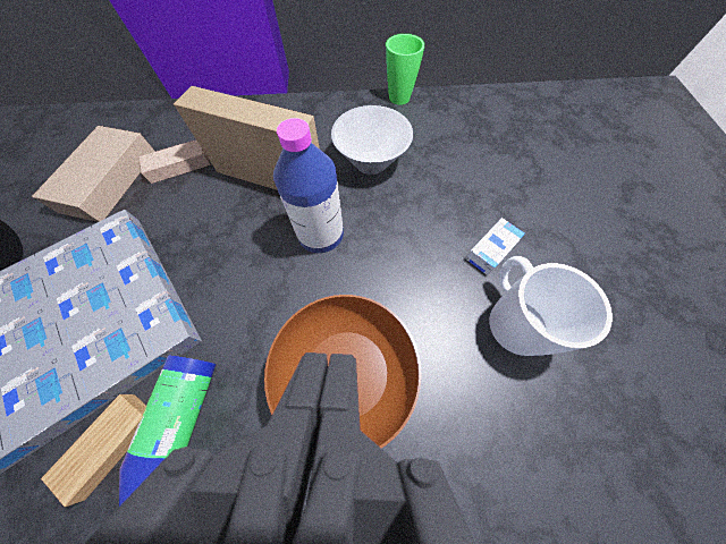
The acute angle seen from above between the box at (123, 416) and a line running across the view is 57°.
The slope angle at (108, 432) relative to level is 0°.
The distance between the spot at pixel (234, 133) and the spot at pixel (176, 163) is 16 centimeters.
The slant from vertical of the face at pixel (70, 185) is 90°.
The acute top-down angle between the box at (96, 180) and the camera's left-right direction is 76°.
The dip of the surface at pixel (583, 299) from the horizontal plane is 89°.
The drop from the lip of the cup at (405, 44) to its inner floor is 9 centimeters.
